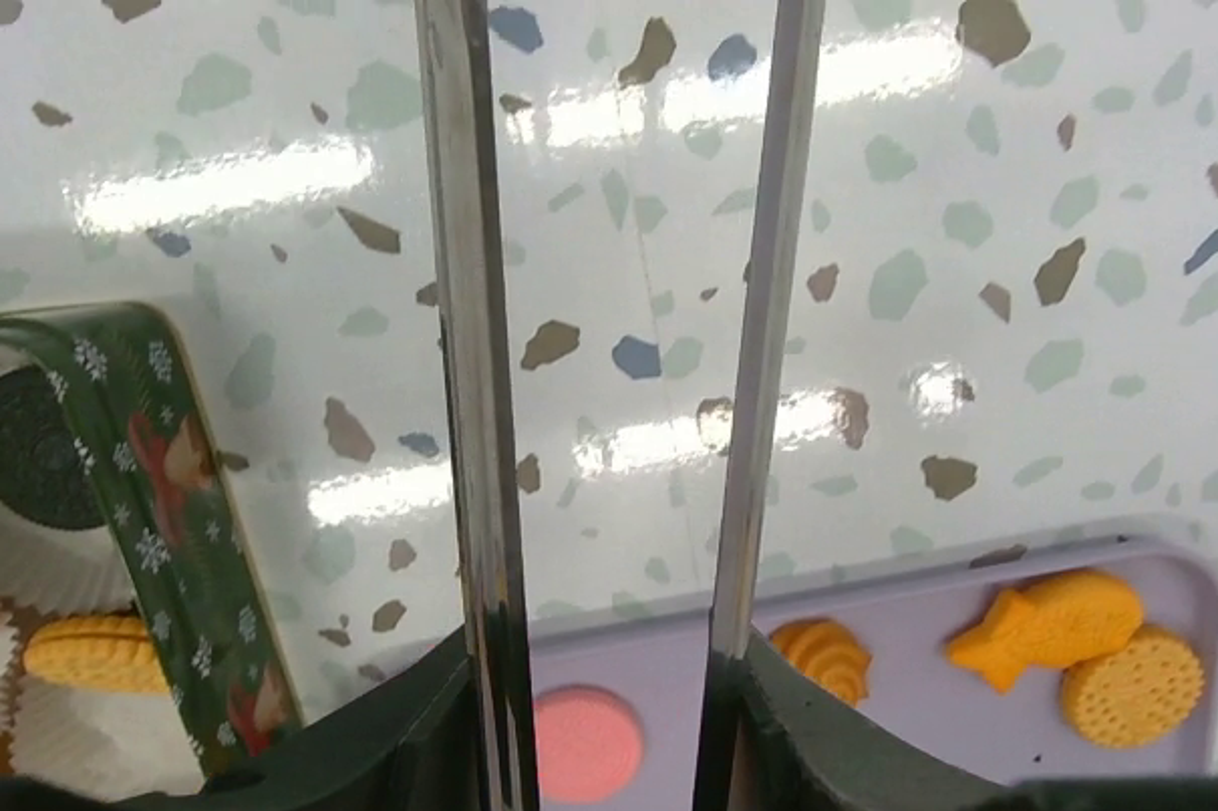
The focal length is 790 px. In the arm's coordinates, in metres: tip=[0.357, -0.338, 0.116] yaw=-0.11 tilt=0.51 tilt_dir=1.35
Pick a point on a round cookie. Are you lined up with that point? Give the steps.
Round cookie: at (1124, 699)
Going straight down, the gripper lands at: (605, 462)
Gap right in the picture ~ 0.180 m
Gap up in the picture ~ -0.086 m
Picture right, in the arm's axes = (cos(yaw), sin(yaw)) = (cos(-0.11), sin(-0.11)) = (0.994, -0.110)
Picture up, in the arm's axes = (-sin(yaw), cos(yaw)) = (0.110, 0.994)
Move = gap right * picture right + gap up * picture up = 0.180 * (0.994, -0.110) + (-0.086) * (0.110, 0.994) = (0.169, -0.105) m
Goal = tip + move = (0.357, -0.338) + (0.169, -0.105) = (0.526, -0.443) m
Distance to move = sqrt(0.169**2 + (-0.105)**2) = 0.199 m
Lined up (within 0.02 m)? 0.199 >= 0.02, so no
